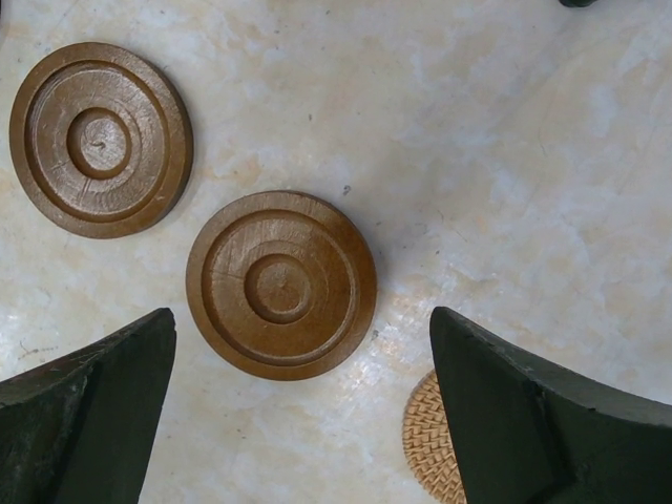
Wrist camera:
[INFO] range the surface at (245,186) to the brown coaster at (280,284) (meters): 0.059
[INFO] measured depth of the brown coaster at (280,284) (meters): 0.258
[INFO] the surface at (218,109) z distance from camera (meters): 0.252
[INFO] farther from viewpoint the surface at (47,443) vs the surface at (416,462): surface at (416,462)
